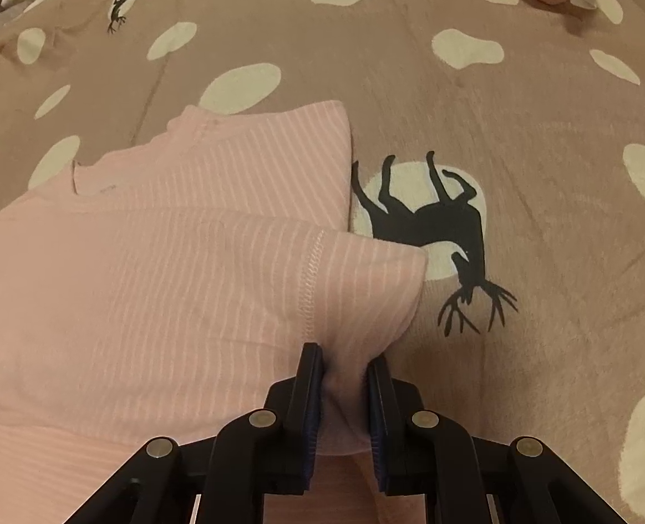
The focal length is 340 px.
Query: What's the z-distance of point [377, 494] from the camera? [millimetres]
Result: 106 millimeters
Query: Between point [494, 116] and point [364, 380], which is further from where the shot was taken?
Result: point [494, 116]
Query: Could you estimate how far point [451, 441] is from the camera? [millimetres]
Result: 70 millimeters
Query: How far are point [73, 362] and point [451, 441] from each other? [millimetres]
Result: 183 millimeters
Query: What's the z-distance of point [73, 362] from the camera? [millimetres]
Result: 145 millimeters
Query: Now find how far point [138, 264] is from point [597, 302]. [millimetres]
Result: 238 millimeters
